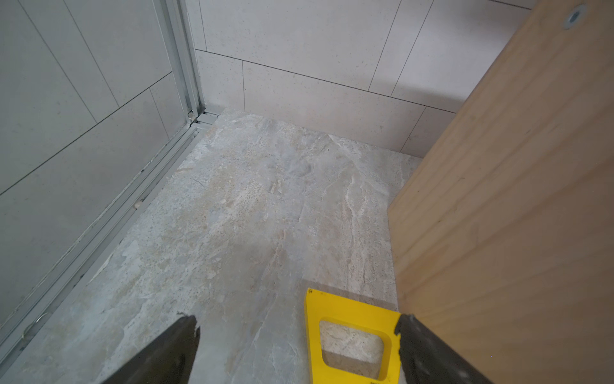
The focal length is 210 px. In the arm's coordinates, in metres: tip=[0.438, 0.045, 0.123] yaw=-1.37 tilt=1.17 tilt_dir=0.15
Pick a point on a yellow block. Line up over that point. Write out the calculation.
Yellow block: pixel (327, 307)
Going straight down, the gripper lands at: (280, 358)
Gap right in the picture: about 0.041 m
Gap up in the picture: about 0.036 m
Picture right, in the arm's axes = (cos(yaw), sin(yaw)) = (cos(-1.37), sin(-1.37)) = (0.199, -0.980)
Picture up, in the arm's axes = (-sin(yaw), cos(yaw)) = (0.980, 0.199)
Move = gap right * picture right + gap up * picture up = 0.041 * (0.199, -0.980) + 0.036 * (0.980, 0.199) = (0.043, -0.033) m
Goal = tip + move = (0.438, 0.045) + (0.043, -0.033) = (0.481, 0.012) m
Distance to move = sqrt(0.043^2 + (-0.033)^2) = 0.054 m
Lined up already (within 0.02 m)? 0.054 >= 0.02, so no
